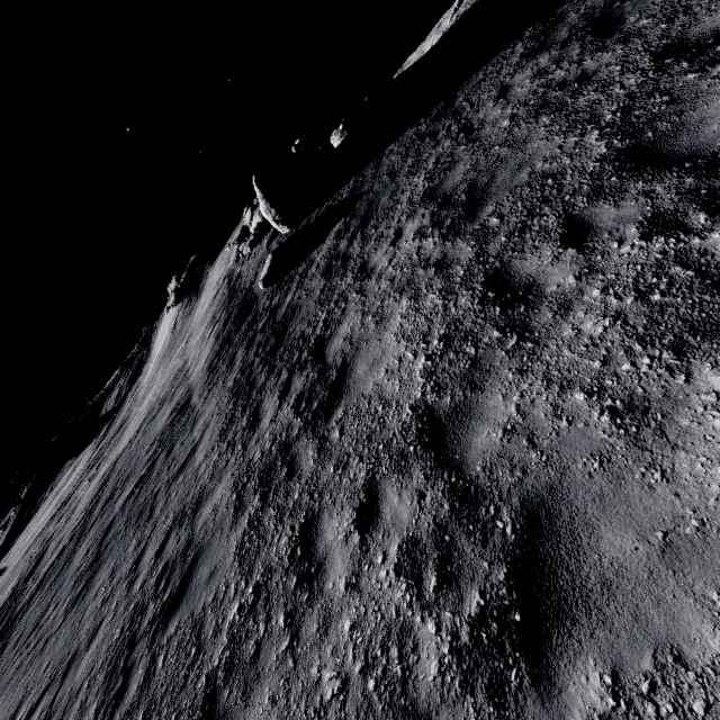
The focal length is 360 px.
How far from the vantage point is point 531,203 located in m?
5.25

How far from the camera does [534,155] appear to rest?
19.3 ft

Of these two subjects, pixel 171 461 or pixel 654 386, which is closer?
pixel 654 386

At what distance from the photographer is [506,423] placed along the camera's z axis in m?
3.53

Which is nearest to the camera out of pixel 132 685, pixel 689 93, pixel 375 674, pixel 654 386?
pixel 654 386

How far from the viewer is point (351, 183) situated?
12117 mm

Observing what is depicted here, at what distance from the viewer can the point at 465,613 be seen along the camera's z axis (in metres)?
2.79

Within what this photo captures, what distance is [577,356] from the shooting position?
11.2ft

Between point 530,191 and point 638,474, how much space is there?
4.46m

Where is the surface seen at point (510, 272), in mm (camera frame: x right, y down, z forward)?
(1972, -1145, 4727)

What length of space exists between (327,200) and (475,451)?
11731 mm

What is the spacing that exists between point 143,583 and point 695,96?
11583mm

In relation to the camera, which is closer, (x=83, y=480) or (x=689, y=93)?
(x=689, y=93)

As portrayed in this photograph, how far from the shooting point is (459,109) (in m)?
9.38

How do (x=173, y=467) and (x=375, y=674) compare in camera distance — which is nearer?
(x=375, y=674)

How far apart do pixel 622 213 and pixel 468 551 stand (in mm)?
3971

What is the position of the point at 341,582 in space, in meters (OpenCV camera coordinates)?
(-0.20, 2.35, 3.81)

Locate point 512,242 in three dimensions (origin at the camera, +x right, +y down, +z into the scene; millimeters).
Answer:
(2135, -1647, 5043)

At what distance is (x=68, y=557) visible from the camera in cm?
1227

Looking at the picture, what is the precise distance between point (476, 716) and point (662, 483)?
1977mm

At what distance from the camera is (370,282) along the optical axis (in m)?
7.62

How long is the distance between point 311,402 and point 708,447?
17.5 feet

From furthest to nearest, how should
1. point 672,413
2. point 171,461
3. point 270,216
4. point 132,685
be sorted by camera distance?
point 270,216 > point 171,461 > point 132,685 > point 672,413
